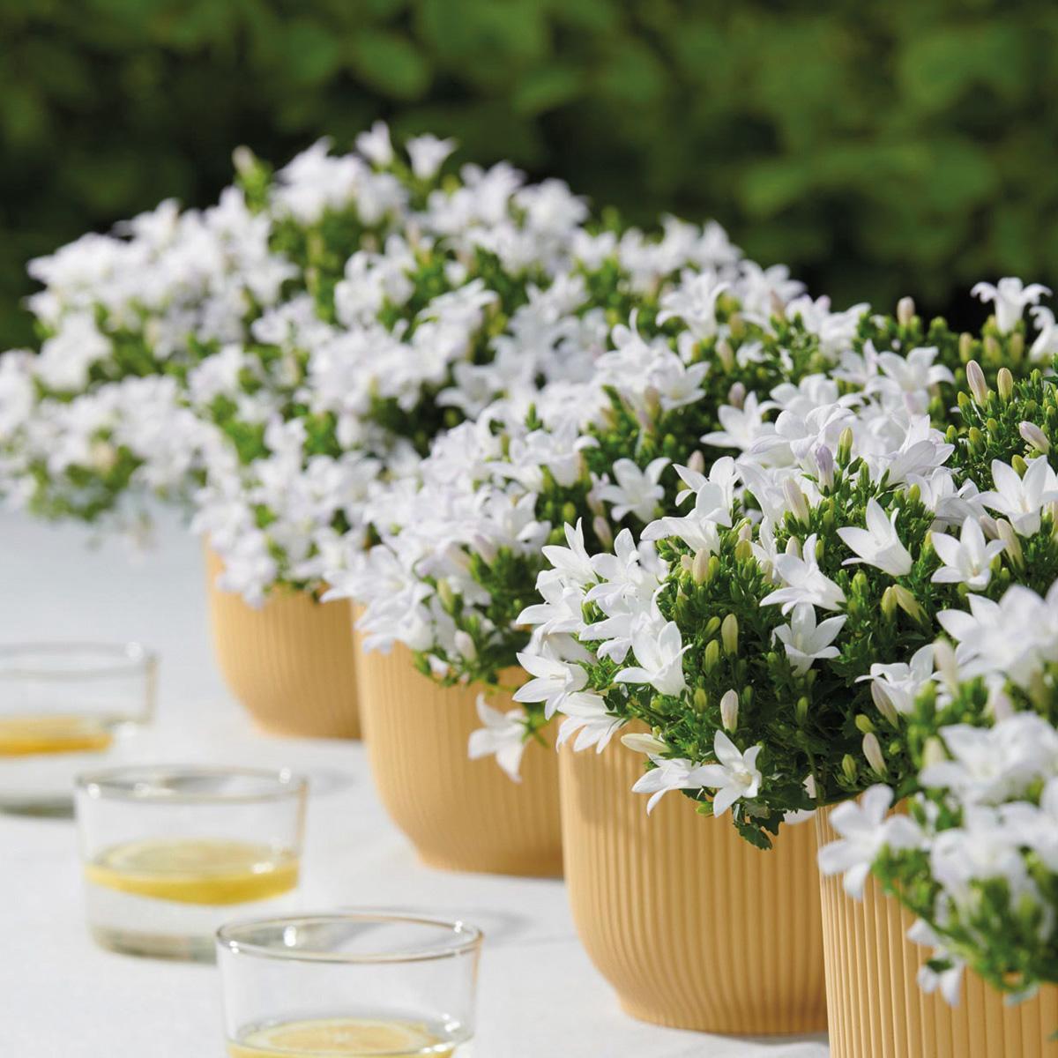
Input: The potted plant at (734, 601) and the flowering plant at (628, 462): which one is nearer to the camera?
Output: The potted plant
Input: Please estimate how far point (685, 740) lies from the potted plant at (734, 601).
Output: 1.8 inches
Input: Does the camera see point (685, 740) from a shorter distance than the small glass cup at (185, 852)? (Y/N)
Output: Y
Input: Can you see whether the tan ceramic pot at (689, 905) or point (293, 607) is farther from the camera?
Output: Point (293, 607)
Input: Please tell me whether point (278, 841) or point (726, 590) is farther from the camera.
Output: Point (278, 841)
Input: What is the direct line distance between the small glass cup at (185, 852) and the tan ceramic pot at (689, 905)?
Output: 8.9 inches
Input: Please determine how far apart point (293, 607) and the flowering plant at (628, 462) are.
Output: 16.6 inches
